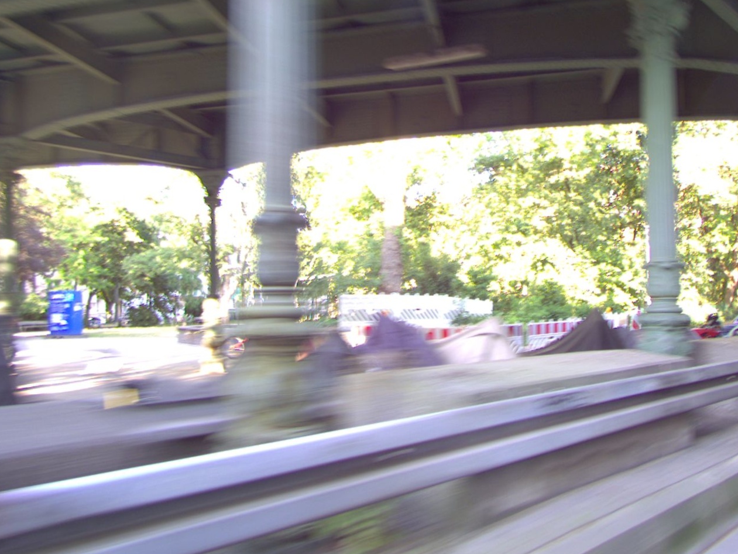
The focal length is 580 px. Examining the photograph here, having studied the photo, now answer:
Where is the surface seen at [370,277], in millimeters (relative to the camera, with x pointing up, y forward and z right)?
(-14, 19869, 45)

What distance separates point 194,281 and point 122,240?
980 cm

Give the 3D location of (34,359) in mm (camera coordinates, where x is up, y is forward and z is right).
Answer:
(-504, 3733, -2131)

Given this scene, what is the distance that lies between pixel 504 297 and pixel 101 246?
121 ft

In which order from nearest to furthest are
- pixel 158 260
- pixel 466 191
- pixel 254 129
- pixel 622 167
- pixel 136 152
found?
pixel 254 129 < pixel 136 152 < pixel 622 167 < pixel 158 260 < pixel 466 191

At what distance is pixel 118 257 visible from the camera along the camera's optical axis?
50.6 meters

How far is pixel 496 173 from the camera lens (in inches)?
1179

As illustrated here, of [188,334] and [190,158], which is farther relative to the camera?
[188,334]

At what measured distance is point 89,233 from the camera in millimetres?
44950

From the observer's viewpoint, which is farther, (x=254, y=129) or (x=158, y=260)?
(x=158, y=260)

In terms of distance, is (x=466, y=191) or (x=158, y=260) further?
(x=466, y=191)

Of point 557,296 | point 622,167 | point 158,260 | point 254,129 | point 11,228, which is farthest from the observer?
point 158,260

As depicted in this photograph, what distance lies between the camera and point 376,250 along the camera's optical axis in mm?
20843

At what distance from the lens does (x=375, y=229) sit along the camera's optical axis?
21.4 meters

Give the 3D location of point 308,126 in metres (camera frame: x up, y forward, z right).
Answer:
(0.69, 2.79, -0.29)

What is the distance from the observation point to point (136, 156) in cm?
1307

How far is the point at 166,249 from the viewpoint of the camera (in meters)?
43.4

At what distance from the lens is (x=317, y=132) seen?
8.97ft

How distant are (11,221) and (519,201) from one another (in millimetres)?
19647

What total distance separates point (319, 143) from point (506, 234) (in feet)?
70.9

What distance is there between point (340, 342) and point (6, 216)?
949 cm

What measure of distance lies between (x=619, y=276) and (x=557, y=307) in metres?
4.81

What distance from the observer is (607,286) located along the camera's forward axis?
29.1 m
